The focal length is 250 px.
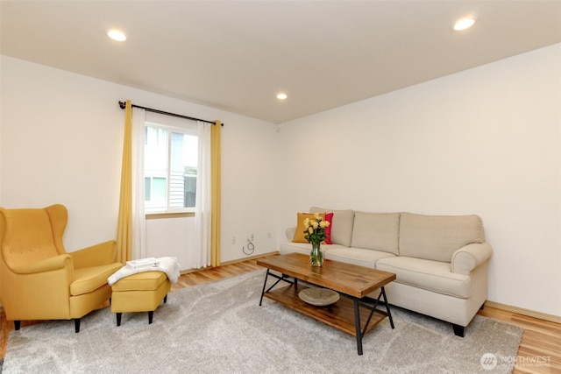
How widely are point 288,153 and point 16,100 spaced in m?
3.84

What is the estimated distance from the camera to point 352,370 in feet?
5.69

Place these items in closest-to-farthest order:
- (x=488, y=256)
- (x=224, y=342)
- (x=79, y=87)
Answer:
(x=224, y=342), (x=488, y=256), (x=79, y=87)

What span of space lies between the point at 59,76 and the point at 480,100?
4.84 meters

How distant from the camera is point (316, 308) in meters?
2.31

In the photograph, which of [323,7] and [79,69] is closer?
[323,7]

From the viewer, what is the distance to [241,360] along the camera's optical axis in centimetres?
184

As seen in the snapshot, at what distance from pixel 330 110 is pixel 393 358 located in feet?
11.8

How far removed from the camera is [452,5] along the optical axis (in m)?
1.93

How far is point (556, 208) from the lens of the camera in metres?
2.42

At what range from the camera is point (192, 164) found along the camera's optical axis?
410 centimetres

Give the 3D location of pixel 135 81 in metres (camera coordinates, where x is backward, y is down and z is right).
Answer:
(-3.26, -1.36, -1.87)

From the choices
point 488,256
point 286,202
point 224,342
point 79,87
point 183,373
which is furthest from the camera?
point 286,202

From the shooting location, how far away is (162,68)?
9.61 ft

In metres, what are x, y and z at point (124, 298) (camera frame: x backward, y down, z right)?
(-2.26, 0.99, -1.39)

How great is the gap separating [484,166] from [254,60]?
2.79 metres

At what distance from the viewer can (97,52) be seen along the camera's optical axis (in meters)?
2.60

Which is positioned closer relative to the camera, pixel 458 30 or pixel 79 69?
pixel 458 30

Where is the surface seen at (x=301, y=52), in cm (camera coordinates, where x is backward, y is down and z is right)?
(-259, -137, 22)

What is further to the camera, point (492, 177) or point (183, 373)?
point (492, 177)

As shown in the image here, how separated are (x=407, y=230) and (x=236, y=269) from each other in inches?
103

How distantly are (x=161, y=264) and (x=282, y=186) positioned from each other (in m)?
3.08

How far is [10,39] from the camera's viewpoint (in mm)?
2395
